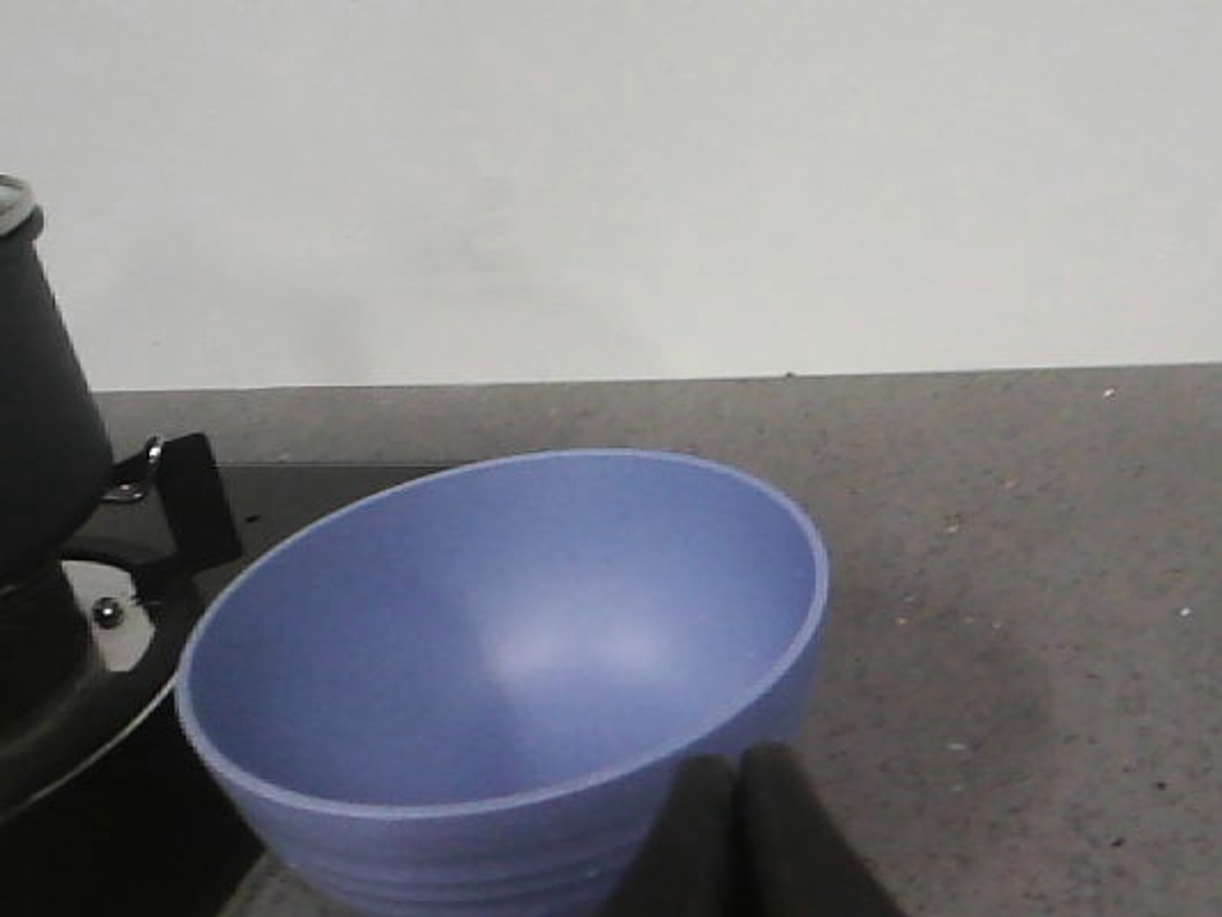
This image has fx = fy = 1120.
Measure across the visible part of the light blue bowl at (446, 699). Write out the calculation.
True span ~ 14.8 cm
Edges: (288, 860), (725, 466)
Span in the image = sqrt((725 - 288)**2 + (860 - 466)**2) = 588 px
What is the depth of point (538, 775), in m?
0.310
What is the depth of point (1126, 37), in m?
0.474
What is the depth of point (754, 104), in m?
0.507
